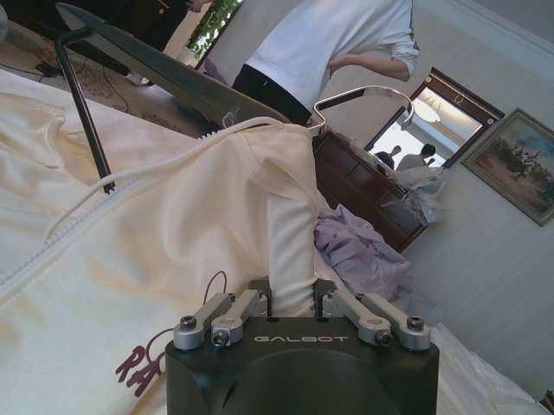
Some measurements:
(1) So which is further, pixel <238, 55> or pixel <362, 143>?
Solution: The more distant is pixel <238, 55>.
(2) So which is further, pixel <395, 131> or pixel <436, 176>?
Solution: The more distant is pixel <395, 131>.
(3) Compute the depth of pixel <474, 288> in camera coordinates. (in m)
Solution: Close to 2.89 m.
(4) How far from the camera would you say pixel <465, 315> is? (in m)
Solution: Somewhere near 2.91 m.
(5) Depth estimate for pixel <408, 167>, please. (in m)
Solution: Somewhere near 3.12 m.
